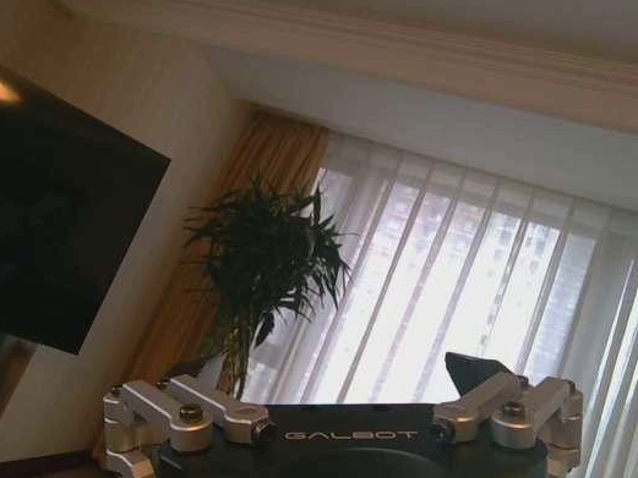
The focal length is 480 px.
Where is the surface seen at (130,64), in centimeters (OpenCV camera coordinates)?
(-94.0, -87.3, 240.0)

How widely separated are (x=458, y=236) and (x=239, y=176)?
1.305 meters

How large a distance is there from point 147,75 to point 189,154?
0.448 m

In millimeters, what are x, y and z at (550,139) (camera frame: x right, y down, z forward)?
(934, -401, 1968)

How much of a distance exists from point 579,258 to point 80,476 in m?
2.819

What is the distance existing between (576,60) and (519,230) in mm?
1006

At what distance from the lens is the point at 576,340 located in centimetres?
235.7

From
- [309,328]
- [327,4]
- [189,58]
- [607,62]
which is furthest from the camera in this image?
[309,328]

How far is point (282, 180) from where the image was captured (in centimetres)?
281.5

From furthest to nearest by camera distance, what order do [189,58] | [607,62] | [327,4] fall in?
[189,58] > [327,4] > [607,62]

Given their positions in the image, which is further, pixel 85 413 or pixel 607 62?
pixel 85 413

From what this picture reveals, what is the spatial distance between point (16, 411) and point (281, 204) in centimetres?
149.1

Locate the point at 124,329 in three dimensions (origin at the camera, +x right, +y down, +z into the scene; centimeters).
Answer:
(-105.0, 48.8, 256.6)

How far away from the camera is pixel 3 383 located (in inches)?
81.19

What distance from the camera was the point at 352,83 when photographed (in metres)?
2.152

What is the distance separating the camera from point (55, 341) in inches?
75.13

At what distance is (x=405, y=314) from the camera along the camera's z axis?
8.447 ft

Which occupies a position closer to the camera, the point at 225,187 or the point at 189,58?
the point at 189,58

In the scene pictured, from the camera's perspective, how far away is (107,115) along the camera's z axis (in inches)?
92.06

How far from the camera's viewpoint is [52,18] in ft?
8.285

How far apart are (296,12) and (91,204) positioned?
1220 mm

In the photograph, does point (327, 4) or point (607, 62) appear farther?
point (327, 4)

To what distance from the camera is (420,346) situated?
8.221 feet
